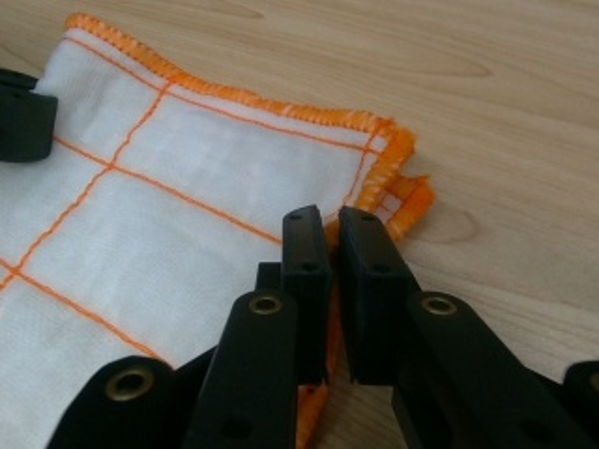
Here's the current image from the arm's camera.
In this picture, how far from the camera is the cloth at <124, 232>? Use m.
0.109 metres

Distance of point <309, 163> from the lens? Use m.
0.116 metres

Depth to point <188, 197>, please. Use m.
0.115 metres

